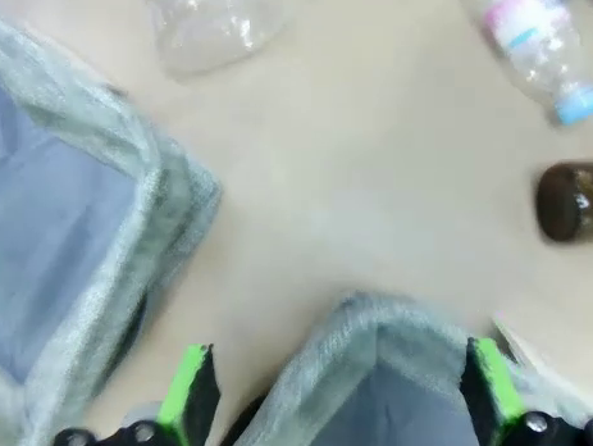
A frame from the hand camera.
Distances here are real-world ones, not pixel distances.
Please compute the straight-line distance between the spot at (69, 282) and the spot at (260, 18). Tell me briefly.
Around 0.215 metres.
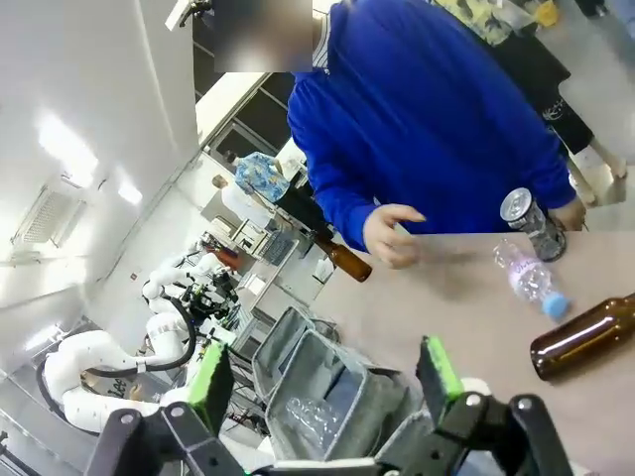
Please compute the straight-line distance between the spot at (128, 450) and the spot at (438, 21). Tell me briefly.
Around 0.707 metres.
